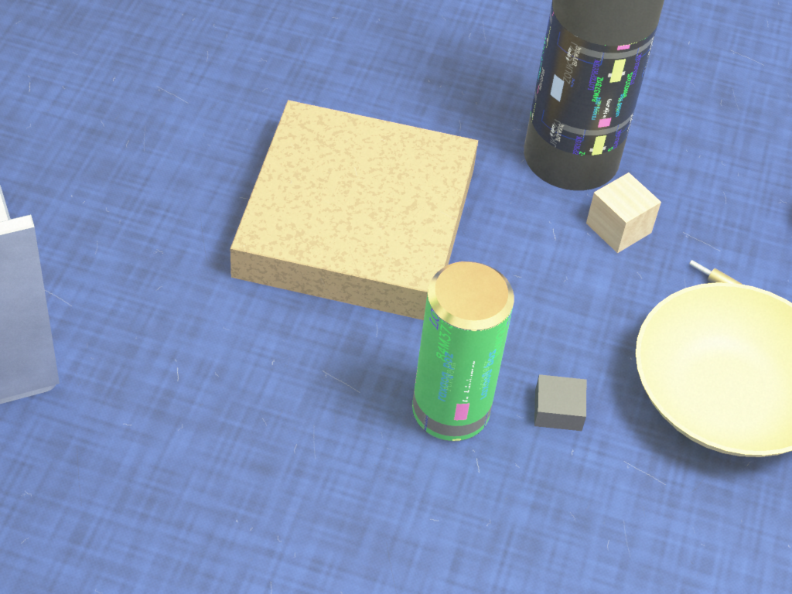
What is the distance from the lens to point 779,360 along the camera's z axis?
105.3 centimetres

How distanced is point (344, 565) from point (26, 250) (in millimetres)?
282

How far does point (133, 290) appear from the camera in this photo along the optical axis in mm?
1064

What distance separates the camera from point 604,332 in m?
1.069

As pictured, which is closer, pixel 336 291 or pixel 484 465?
pixel 484 465

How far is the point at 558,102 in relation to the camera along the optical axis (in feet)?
3.574

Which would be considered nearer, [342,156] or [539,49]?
[342,156]

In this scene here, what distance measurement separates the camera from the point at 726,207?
115.0 centimetres

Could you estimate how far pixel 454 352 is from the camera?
921 mm

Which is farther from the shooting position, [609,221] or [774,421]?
[609,221]

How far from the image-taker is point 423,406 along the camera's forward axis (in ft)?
3.234

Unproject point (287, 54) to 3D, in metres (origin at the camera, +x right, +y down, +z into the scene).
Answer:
(-0.089, -0.198, 1.221)

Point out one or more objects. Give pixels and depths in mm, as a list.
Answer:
- bowl (722, 367): 1052 mm
- block (560, 403): 1008 mm

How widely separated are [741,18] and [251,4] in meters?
0.418

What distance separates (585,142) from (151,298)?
13.27 inches

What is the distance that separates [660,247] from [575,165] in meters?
0.089

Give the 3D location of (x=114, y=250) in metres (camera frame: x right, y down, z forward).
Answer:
(-0.204, -0.033, 1.085)

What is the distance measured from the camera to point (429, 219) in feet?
3.537
